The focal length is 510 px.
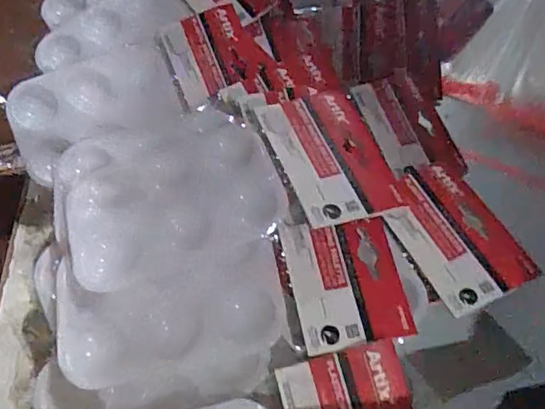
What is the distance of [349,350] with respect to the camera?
0.27 metres

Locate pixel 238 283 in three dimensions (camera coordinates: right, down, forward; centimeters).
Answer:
(-1.9, 4.4, 28.2)

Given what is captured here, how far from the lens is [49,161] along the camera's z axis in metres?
0.38

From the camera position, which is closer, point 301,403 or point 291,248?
point 301,403

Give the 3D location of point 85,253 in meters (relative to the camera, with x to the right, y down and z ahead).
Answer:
(-0.106, 0.028, 0.288)

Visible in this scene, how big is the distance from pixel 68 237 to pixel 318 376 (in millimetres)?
161

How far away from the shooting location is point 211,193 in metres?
0.30

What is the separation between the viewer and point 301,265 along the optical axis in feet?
0.94

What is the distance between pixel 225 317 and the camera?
0.28 meters

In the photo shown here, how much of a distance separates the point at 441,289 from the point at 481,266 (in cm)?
3.0

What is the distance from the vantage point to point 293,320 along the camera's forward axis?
27.8cm

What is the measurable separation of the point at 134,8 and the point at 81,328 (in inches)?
10.96

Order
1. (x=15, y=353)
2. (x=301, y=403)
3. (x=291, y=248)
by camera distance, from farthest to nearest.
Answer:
(x=15, y=353)
(x=291, y=248)
(x=301, y=403)

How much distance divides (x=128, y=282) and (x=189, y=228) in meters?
0.04

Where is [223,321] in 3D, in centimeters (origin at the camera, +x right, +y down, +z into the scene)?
(-2.7, 6.4, 27.8)

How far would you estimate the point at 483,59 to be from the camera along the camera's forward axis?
0.48 metres

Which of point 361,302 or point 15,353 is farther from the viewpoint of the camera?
point 15,353

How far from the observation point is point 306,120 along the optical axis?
0.33 metres

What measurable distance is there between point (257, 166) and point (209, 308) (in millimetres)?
88

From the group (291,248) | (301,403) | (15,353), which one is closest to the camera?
(301,403)

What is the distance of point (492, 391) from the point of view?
292 millimetres

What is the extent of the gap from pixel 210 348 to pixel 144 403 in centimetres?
4.5
